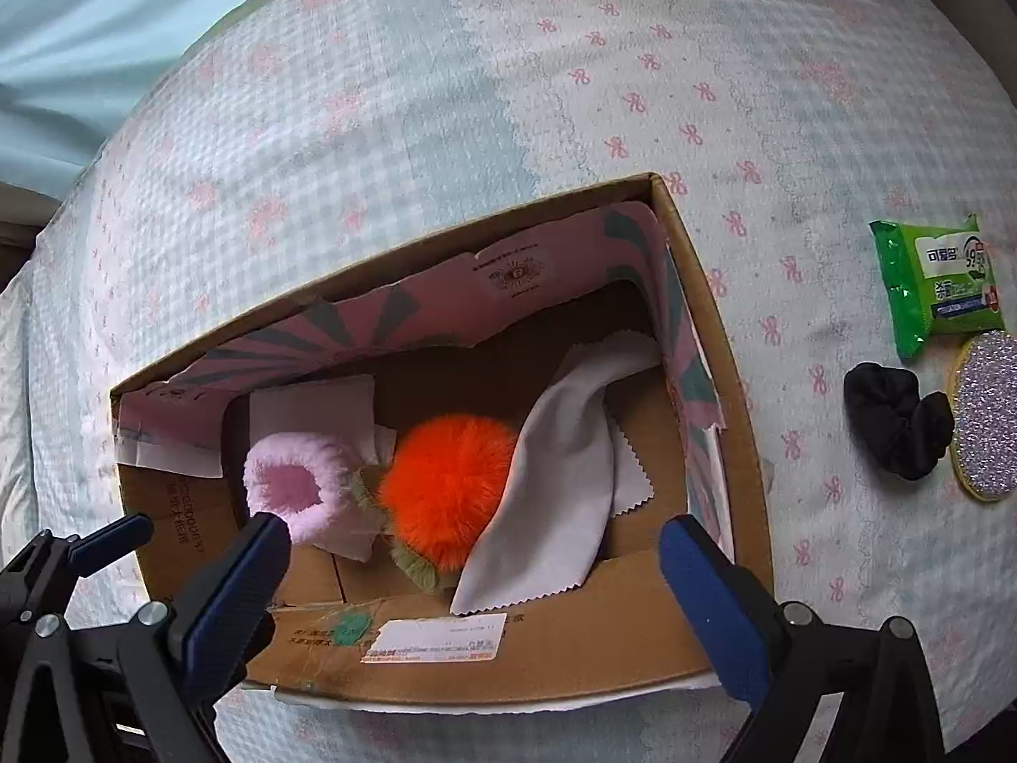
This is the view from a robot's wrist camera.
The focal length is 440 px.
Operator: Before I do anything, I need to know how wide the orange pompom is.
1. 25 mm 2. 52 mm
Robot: 2.
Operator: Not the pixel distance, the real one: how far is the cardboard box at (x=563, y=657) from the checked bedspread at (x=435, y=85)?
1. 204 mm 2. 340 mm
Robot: 2.
